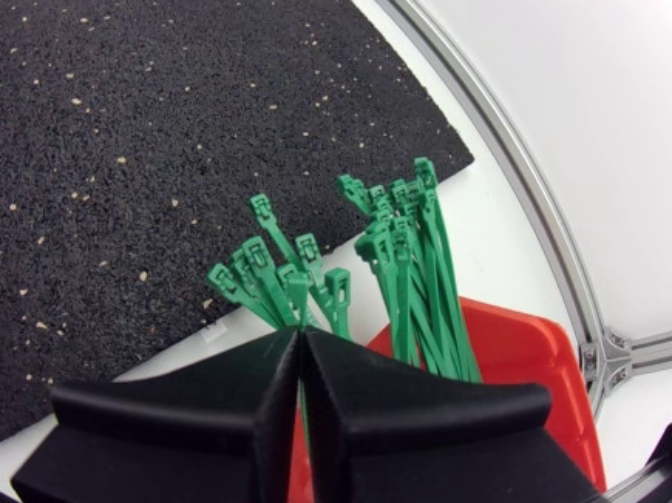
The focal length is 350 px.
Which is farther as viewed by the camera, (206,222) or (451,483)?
(206,222)

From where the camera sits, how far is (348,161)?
0.26 metres

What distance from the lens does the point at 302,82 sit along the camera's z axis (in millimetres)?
261

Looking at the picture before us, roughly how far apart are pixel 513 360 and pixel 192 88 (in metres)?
0.26

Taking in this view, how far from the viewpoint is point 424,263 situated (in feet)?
0.56

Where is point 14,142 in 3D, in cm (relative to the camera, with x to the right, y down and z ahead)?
(-19.1, -6.5, 13.7)

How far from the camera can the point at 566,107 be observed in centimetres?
35.0

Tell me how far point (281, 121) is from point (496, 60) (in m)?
0.34

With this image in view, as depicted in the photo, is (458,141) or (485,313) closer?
(485,313)

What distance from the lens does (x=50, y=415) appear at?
0.12m

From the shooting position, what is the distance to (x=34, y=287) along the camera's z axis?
0.428 ft

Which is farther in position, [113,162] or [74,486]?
[113,162]

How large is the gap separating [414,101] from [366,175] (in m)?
0.13

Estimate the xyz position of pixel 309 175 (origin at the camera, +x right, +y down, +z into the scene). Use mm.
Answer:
(-18, -52, 236)

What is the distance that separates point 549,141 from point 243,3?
0.40 meters

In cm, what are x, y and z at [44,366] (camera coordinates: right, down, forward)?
(-14.3, 6.0, 12.3)

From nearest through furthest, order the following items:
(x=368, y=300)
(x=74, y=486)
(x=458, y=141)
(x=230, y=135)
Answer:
(x=74, y=486), (x=230, y=135), (x=368, y=300), (x=458, y=141)

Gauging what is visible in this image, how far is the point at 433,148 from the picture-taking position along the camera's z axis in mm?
318

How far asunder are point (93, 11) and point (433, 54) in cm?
40.0

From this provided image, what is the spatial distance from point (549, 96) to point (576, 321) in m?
0.31

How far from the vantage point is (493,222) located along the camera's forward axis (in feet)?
1.18

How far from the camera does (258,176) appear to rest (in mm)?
216

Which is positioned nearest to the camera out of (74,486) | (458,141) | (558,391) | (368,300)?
(74,486)
